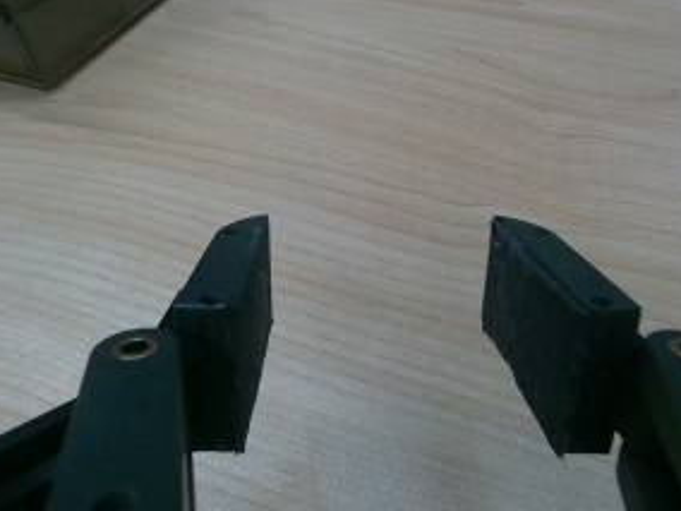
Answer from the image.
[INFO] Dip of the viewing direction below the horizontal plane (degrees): 53
